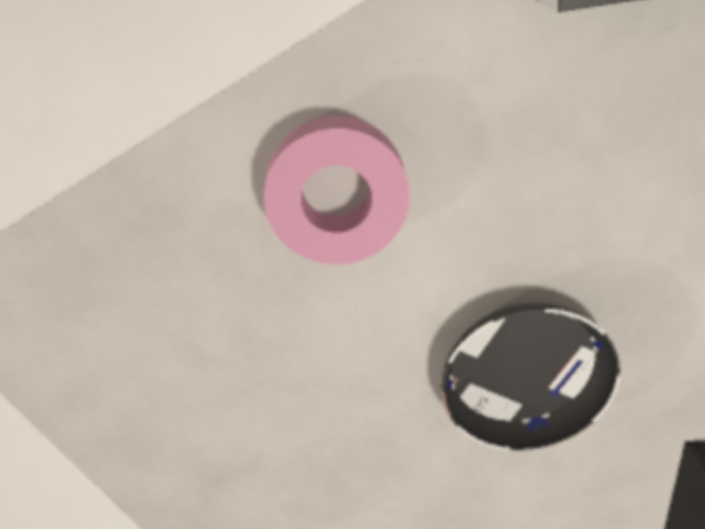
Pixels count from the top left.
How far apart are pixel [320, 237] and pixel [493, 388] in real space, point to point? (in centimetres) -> 13.6
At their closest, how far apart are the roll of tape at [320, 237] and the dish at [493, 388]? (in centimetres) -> 6.4
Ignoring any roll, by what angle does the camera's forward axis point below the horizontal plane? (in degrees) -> 62
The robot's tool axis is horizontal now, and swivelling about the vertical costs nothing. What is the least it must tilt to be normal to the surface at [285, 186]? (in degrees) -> 90
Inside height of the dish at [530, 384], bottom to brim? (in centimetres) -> 1.6
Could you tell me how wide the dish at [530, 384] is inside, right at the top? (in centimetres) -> 8.8
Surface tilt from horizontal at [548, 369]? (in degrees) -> 0
